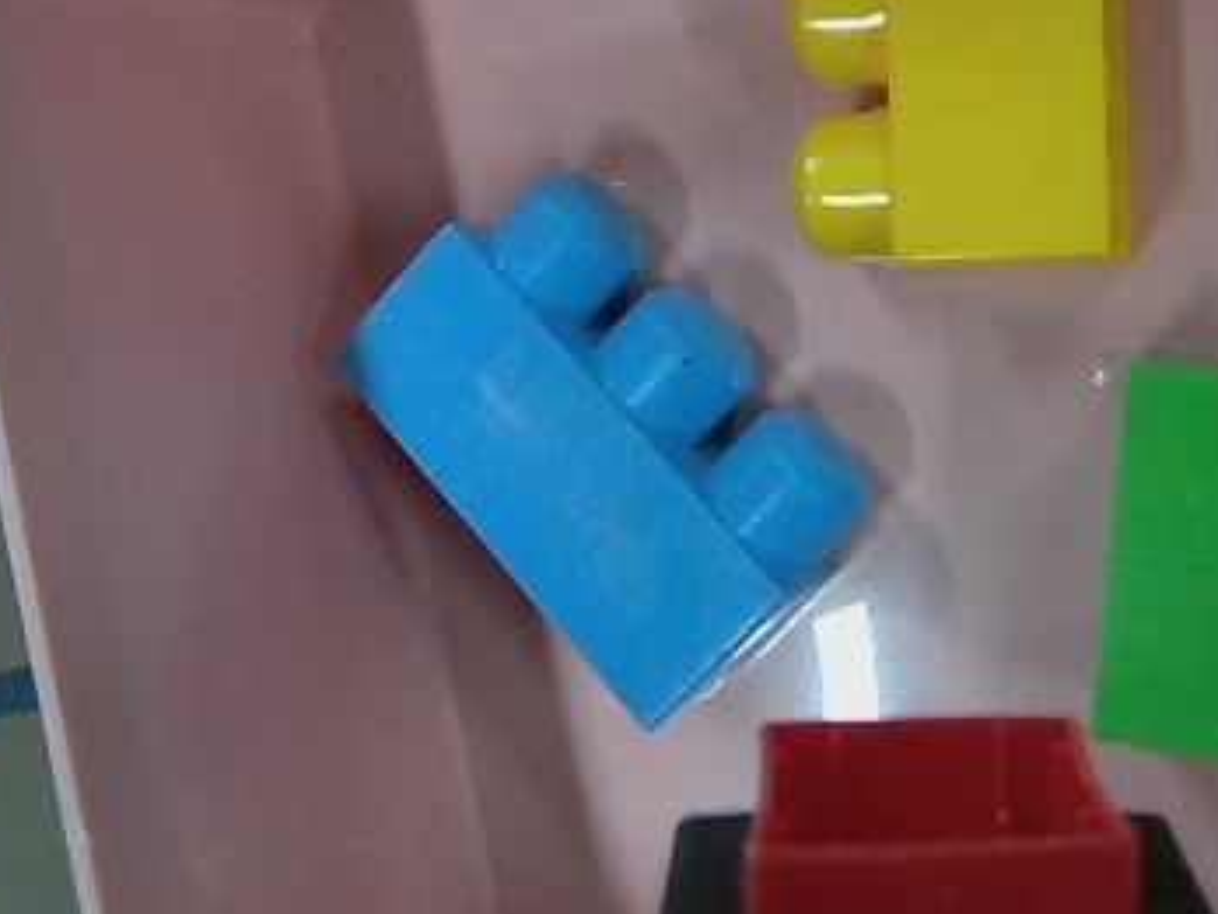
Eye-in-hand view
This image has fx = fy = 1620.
From one end to the other, the blue block at (565, 414) is roughly 3.7 inches.
The true width of the blue block at (565, 414) is 2.4 inches.
The distance between the lens and the yellow block at (985, 1) is 10.7 inches.
